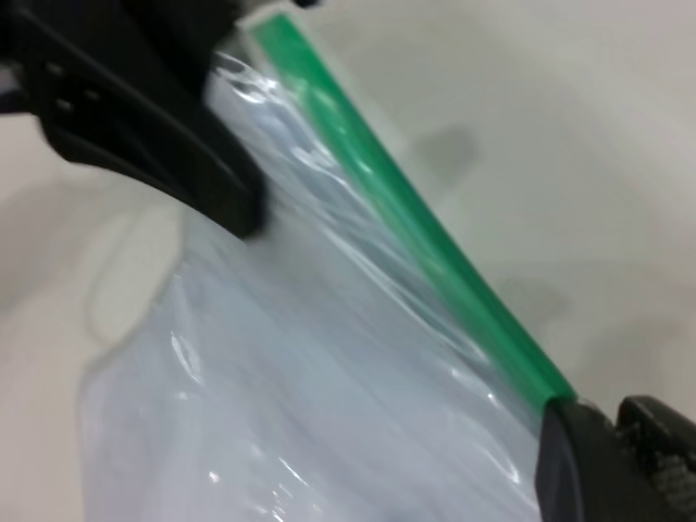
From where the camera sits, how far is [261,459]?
0.253m

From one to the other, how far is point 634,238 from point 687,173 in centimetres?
3.1

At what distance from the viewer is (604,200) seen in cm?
23.6

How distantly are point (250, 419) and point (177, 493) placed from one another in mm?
39

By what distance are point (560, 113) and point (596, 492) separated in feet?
0.657

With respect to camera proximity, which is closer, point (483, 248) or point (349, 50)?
point (483, 248)

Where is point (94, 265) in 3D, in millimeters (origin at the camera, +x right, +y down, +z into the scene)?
(-125, 0, 337)

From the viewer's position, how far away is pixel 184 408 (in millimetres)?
274

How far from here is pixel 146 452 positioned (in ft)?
0.886

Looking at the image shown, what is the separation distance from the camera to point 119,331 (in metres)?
0.307

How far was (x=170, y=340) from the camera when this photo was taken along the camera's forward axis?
0.293m

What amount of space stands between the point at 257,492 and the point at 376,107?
0.180m

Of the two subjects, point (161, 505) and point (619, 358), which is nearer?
point (619, 358)

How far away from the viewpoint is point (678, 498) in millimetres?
92

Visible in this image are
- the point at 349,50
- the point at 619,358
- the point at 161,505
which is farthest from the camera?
the point at 349,50

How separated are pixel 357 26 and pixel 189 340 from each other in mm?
186

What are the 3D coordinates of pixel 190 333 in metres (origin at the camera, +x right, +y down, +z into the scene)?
(-0.066, 0.029, 0.290)

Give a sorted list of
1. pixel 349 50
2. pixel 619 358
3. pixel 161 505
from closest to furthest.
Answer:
pixel 619 358, pixel 161 505, pixel 349 50

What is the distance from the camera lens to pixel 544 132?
26.5cm

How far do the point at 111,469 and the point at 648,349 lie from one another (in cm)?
20.8

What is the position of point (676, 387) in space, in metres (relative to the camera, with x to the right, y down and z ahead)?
(0.098, 0.035, 0.195)

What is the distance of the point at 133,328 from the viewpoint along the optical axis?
0.304 meters
